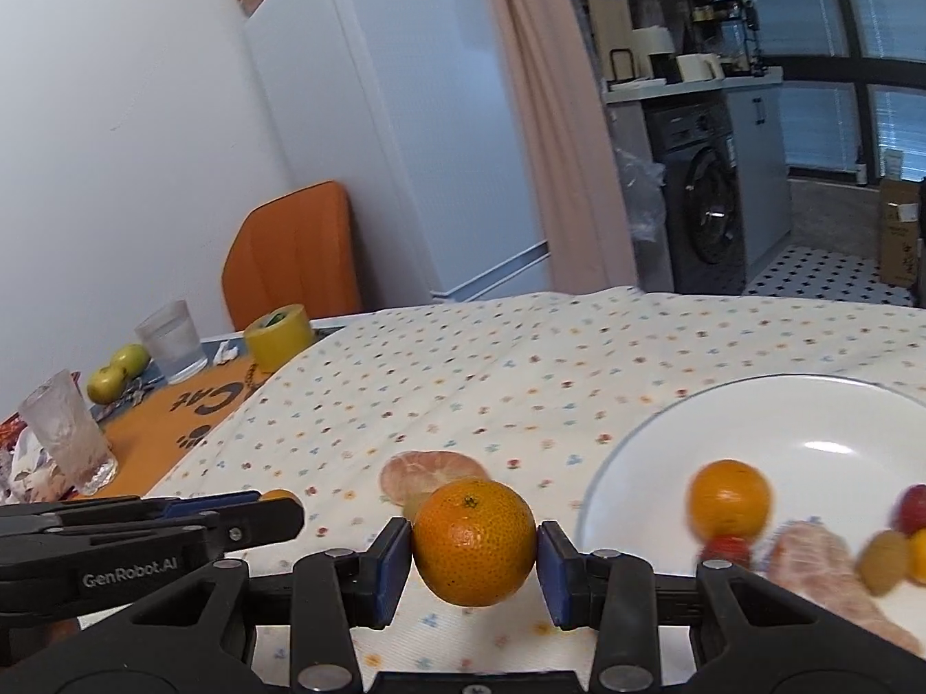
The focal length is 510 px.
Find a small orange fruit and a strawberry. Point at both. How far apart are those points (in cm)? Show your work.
Small orange fruit: pixel (475, 541), depth ≈ 12.5 cm
Strawberry: pixel (910, 517), depth ≈ 16.2 cm
Difference in the image plane ≈ 19.2 cm
Depth difference = 16.2 − 12.5 = 3.7 cm
Straight-line distance = √(difference in the image plane² + depth difference²) = √(19.2² + 3.7²) = 19.6 cm
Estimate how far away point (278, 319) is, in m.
0.58
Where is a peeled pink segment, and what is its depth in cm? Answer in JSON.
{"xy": [414, 473], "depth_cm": 30.1}
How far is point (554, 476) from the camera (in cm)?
28.9
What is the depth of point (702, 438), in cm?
24.2
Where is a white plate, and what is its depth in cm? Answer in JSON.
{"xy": [838, 448], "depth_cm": 21.6}
